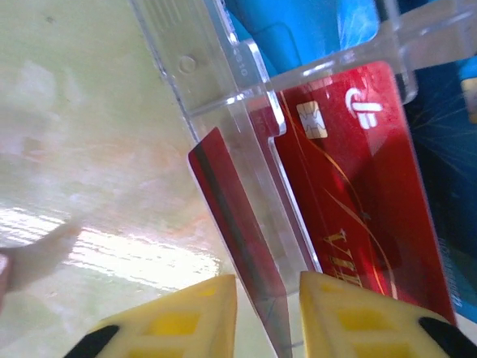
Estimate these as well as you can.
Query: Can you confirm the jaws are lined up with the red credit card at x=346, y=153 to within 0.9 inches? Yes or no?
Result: No.
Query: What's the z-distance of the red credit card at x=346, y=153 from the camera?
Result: 3.4 inches.
